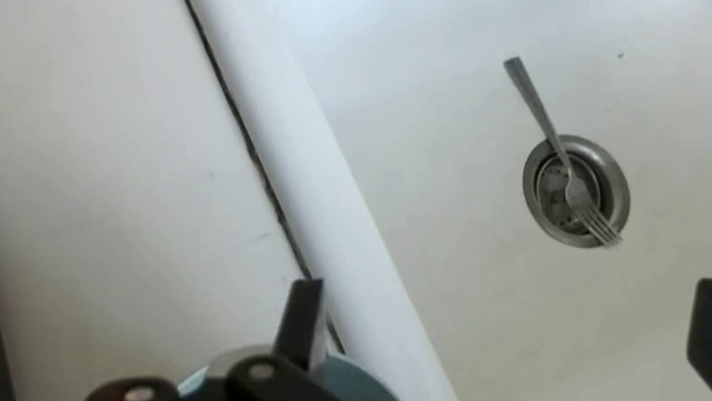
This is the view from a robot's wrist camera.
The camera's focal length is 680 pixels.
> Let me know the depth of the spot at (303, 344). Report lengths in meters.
0.126 m.
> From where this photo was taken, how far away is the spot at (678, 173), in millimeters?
664 mm.
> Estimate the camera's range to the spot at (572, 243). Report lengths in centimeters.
61.4 cm.
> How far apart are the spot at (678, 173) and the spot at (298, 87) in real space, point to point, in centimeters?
45.3 cm.
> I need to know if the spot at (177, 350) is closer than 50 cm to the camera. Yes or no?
Yes.
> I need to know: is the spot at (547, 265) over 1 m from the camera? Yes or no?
No.
